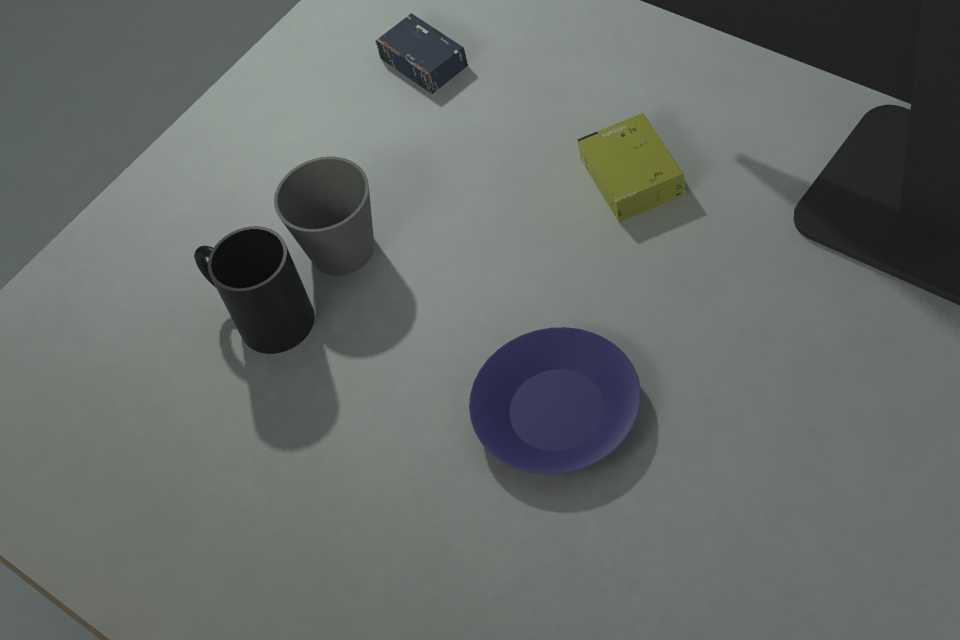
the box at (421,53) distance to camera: 4.8 feet
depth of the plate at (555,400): 4.1 feet
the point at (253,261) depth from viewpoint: 4.3 feet
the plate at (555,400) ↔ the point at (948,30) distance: 1.4 feet
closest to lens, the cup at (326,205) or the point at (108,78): the cup at (326,205)
